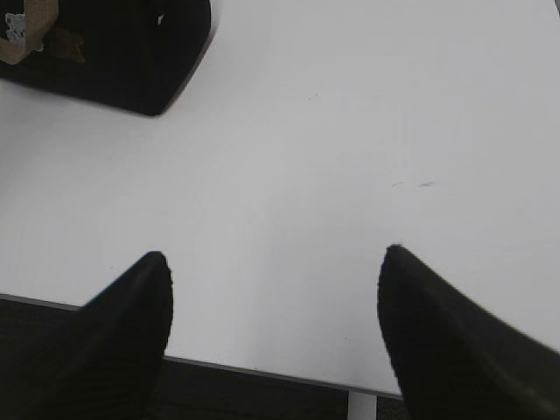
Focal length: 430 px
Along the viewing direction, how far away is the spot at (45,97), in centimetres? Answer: 44.3cm
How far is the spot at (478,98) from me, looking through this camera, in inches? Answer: 18.0in
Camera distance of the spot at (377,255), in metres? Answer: 0.357m
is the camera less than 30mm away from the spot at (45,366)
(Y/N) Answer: N
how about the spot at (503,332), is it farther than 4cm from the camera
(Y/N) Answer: Y
